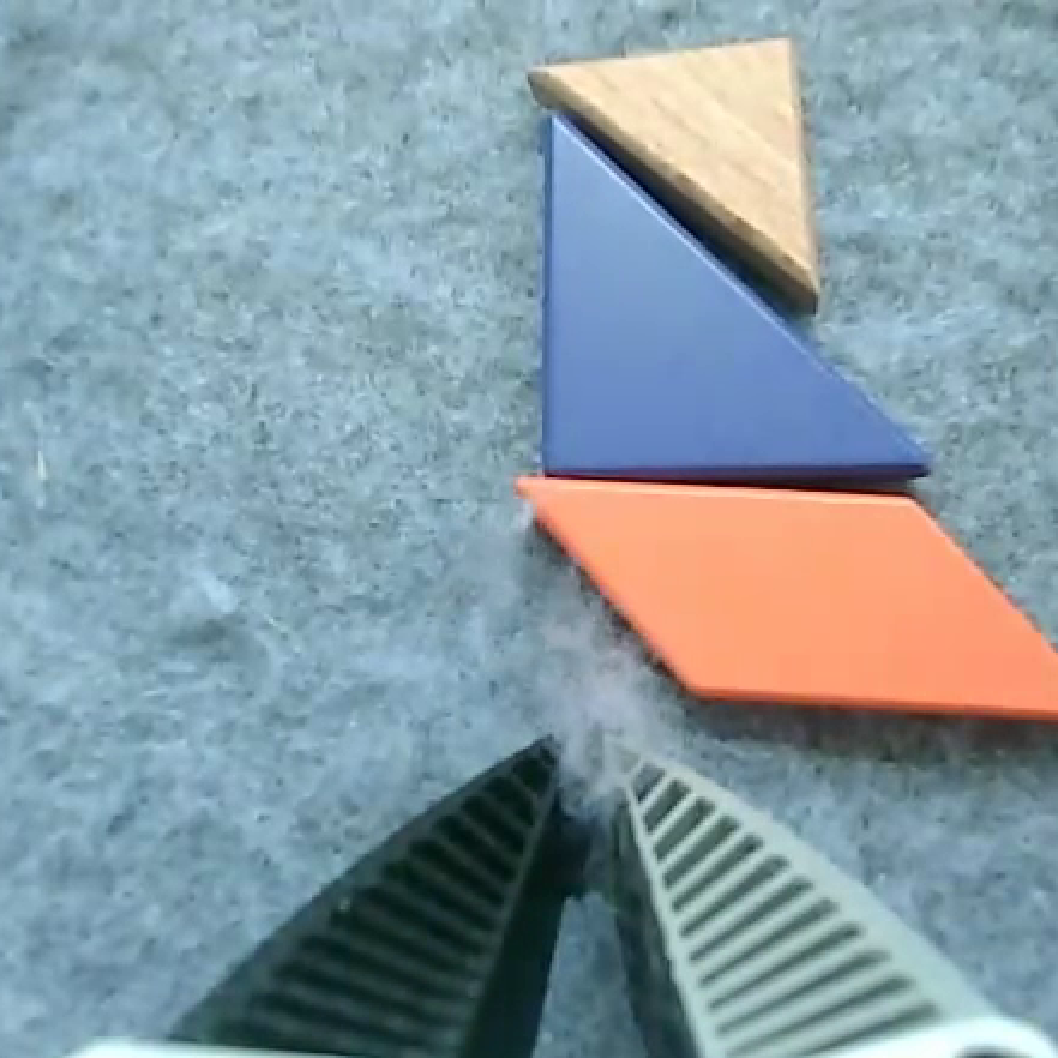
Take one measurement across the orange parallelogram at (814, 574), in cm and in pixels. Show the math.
Actual span: about 2.5 cm
Edges: (806, 703), (820, 492)
Span in the image = sqrt((820 - 806)^2 + (703 - 492)^2) = 211 px
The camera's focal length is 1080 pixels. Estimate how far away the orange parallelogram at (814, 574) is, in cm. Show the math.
Depth = focal length * actual span / span in the image = 1080 * 2.5 / 211 = 12.8 cm
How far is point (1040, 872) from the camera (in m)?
0.129
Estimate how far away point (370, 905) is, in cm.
9.6
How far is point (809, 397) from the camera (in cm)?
12.9
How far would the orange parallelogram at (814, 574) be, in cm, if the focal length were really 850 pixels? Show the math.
Depth = focal length * actual span / span in the image = 850 * 2.5 / 211 = 10.1 cm
